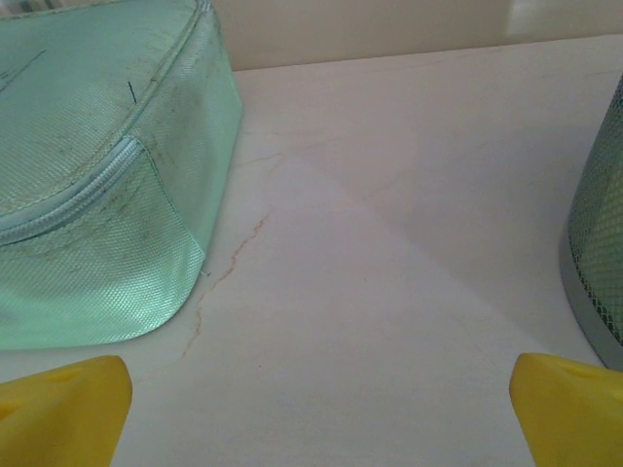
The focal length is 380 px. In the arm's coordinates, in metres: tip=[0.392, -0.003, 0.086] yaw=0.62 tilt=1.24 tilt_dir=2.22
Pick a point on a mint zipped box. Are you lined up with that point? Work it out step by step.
Mint zipped box: at (97, 195)
Going straight down, the gripper lands at: (337, 458)
Offset right in the image ≈ -0.080 m
Offset up in the image ≈ 0.068 m
Image right, in the arm's axes = (cos(yaw), sin(yaw)) = (cos(0.62), sin(0.62)) = (0.814, 0.581)
Image up, in the arm's axes = (-sin(yaw), cos(yaw)) = (-0.581, 0.814)
Move = offset right × image right + offset up × image up = -0.080 × (0.814, 0.581) + 0.068 × (-0.581, 0.814) = (-0.105, 0.009) m
New position = tip + move = (0.392, -0.003) + (-0.105, 0.009) = (0.287, 0.006) m
Length of the move = √((-0.105)² + 0.009²) = 0.105 m
Lined up (within 0.02 m)? 0.105 ≥ 0.02, so no
